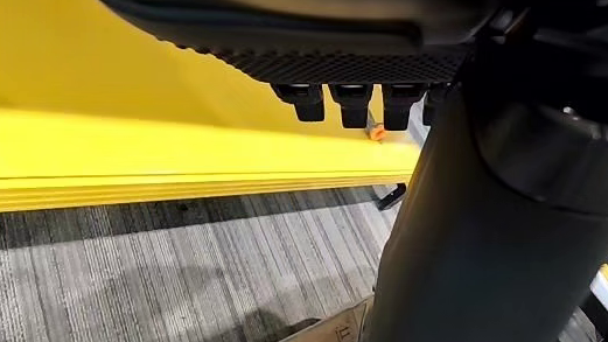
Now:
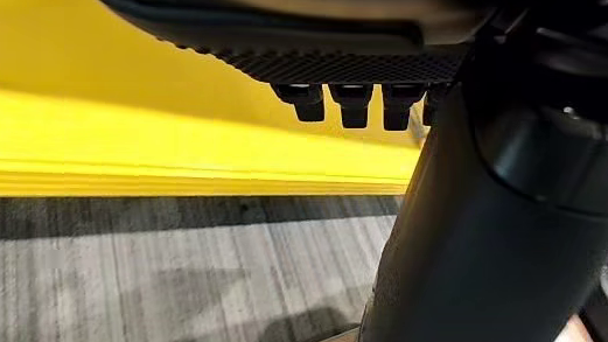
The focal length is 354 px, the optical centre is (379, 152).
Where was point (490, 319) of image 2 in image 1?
on the gripper
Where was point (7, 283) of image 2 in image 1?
out of view
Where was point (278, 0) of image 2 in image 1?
on the gripper
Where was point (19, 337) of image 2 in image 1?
out of view
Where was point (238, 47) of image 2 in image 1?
on the gripper
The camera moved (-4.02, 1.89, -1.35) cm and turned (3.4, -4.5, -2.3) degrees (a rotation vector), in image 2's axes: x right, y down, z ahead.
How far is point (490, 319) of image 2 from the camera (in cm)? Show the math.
Same point in image 1: it moves with the camera, so can't triangulate
Depth ≈ 8.6 cm
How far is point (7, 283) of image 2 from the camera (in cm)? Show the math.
Same point in image 1: out of view, so can't triangulate
Depth ≈ 36.6 cm
